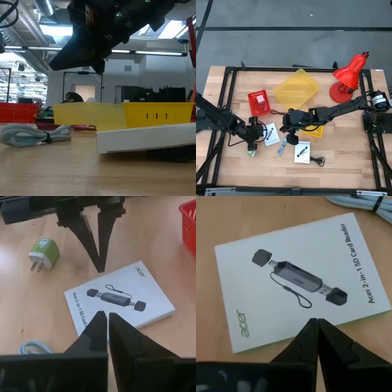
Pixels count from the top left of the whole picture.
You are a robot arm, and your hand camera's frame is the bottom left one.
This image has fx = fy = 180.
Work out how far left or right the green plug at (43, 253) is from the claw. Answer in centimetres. left by 8.9
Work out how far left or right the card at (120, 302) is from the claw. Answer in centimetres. right by 2.0
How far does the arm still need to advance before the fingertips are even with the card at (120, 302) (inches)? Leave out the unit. 4.2
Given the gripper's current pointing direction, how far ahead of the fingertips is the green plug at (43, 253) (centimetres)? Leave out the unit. 17.8
